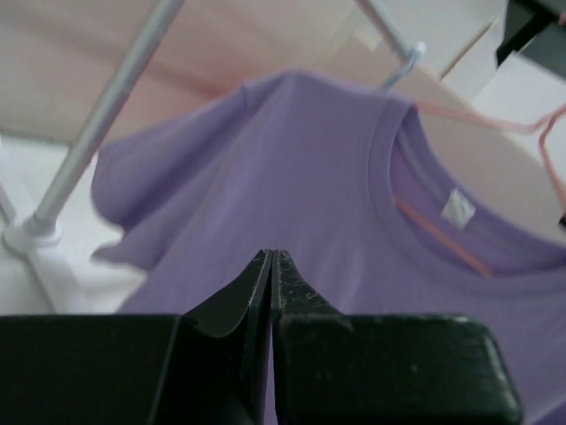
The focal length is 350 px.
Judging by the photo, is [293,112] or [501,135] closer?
[293,112]

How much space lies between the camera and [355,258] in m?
0.320

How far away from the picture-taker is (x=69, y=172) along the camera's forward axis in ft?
1.273

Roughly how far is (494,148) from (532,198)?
0.403 feet

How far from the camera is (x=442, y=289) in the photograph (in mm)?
316

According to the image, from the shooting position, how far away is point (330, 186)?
0.318 m

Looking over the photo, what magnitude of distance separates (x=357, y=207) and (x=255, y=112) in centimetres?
12.9

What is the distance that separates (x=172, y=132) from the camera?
0.331 m

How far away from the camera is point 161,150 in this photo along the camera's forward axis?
334mm

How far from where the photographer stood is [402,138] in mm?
304

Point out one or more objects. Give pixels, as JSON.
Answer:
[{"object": "hanger wire", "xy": [442, 237]}]

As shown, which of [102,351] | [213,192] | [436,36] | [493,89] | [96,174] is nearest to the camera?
[102,351]

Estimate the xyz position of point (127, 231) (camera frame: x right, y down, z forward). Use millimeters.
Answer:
(-164, 15, 358)

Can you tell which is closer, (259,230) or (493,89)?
(259,230)

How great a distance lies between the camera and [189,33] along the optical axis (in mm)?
618

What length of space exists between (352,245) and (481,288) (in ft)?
0.399

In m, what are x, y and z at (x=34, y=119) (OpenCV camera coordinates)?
(-0.419, -0.164, 0.572)

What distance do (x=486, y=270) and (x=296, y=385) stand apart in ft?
1.096
